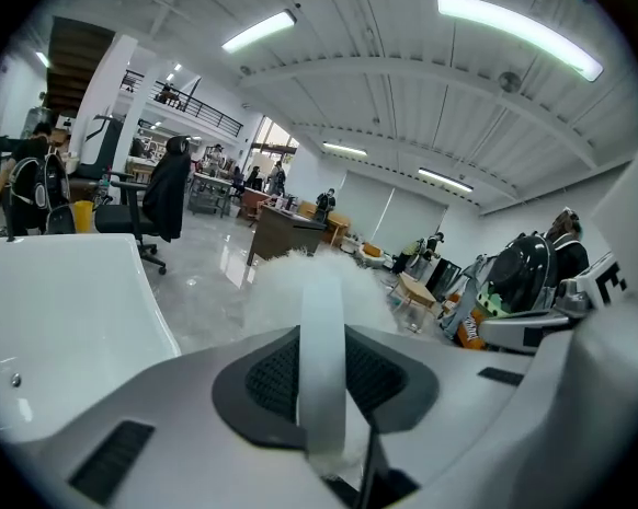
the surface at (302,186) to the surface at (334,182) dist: 1.12 m
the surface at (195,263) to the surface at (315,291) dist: 1.80 m
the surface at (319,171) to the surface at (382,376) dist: 5.54 m
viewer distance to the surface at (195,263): 1.42 m
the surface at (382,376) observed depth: 0.07 m
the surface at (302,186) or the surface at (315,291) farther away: the surface at (302,186)
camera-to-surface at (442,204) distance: 3.85 m
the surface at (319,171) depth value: 4.90 m
